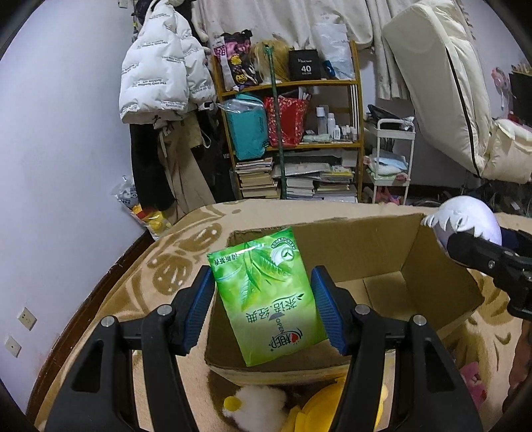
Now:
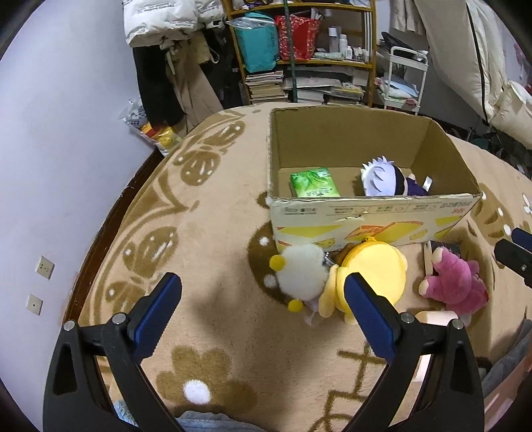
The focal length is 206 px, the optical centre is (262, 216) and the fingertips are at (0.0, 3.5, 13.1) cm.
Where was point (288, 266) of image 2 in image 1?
[244, 407]
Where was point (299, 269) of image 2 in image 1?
[257, 411]
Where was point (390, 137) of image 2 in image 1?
[373, 248]
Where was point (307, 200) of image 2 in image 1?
[245, 370]
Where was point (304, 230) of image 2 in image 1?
[257, 380]
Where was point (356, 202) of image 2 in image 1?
[305, 372]
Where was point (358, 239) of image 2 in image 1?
[327, 379]
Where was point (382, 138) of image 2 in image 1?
[364, 251]
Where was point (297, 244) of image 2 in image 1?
[255, 385]
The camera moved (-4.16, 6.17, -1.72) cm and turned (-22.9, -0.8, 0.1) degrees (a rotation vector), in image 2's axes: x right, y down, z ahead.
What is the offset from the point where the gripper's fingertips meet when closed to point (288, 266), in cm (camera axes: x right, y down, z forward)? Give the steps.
Same point in image 1: (244, 407)
Lens distortion: too large to triangulate
Depth by eye: about 19.4 cm
Right of the camera = (x - centre x) * depth / focal length = (288 - 262) * 19.4 / 206 = 2.4 cm
Down from the camera = (y - centre y) * depth / focal length = (266 - 216) * 19.4 / 206 = 4.7 cm
From the fingertips = (right, down, depth) - fingertips = (2.4, 4.7, 19.4) - (0.0, 3.5, 13.1) = (2.4, 1.2, 6.3) cm
If I closed now, would that point be between the fingertips? no
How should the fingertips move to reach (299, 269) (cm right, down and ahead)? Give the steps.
Same point in image 1: (257, 411)
Lens distortion: too large to triangulate
Depth by eye: about 18.9 cm
Right of the camera: about 3.5 cm
Down from the camera: about 5.0 cm
From the fingertips = (right, down, depth) - fingertips = (3.5, 5.0, 18.9) - (0.0, 3.5, 13.1) = (3.5, 1.5, 5.8) cm
If I closed now, would that point be between the fingertips? no
